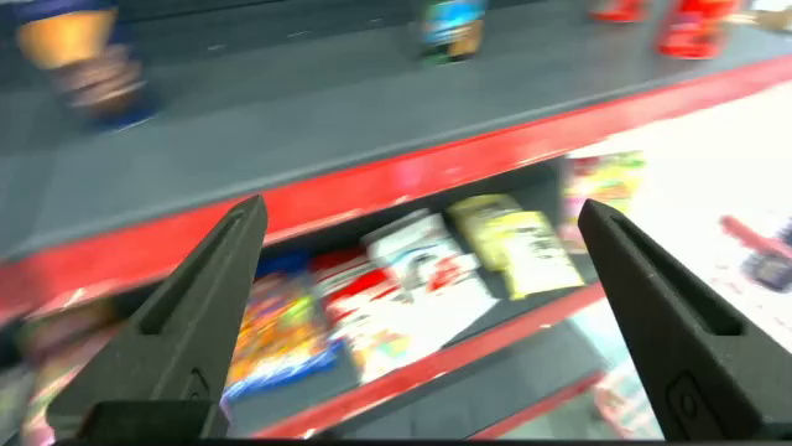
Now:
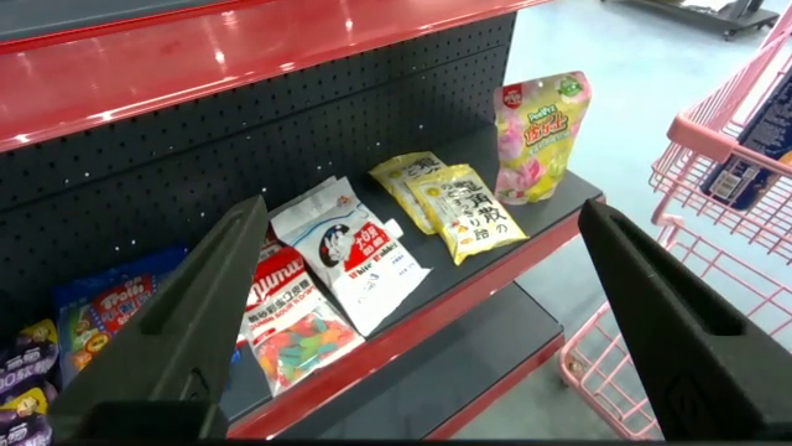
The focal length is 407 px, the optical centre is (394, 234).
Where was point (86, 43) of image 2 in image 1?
[345, 177]
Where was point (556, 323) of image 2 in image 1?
[596, 359]
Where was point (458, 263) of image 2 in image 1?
[521, 298]
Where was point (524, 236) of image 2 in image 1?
[582, 282]
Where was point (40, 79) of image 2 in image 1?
[322, 196]
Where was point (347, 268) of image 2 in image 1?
[430, 290]
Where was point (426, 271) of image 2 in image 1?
[494, 301]
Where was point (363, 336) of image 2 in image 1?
[436, 346]
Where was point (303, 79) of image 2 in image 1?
hidden
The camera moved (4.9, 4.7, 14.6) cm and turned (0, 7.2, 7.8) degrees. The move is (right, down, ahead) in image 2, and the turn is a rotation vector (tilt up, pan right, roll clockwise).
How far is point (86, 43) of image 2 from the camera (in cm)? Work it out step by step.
In image 1: (345, 177)
Lens distortion: small
Corrected for the turn = (345, 177) rotated by (0, -7.2, -7.8) degrees = (285, 186)
Shift in x = 285 - 86 = 199 px
Pixels from centre = 285 - 394 = -109 px
Depth = (focal length * move right - pixels from centre * move ahead) / shift = (407 * 4.9 - (-109) * 14.6) / 199 = (1994.3 - (-1591.4)) / 199 = 3585.7 / 199 = 18.0 cm
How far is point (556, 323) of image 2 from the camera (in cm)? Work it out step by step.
In image 1: (596, 359)
Lens distortion: small
Corrected for the turn = (596, 359) rotated by (0, -7.2, -7.8) degrees = (550, 329)
Shift in x = 550 - 556 = -6 px, too small to triangulate
Depth by eye: about 94.3 cm
